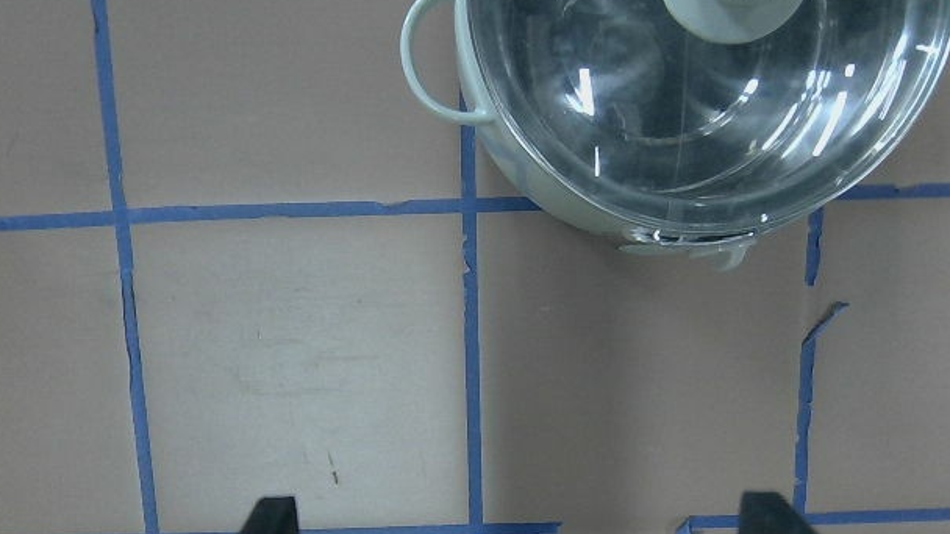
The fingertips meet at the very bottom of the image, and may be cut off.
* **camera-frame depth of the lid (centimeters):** 44.3
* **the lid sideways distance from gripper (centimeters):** right: 11.8
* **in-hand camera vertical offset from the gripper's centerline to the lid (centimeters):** up: 9.9
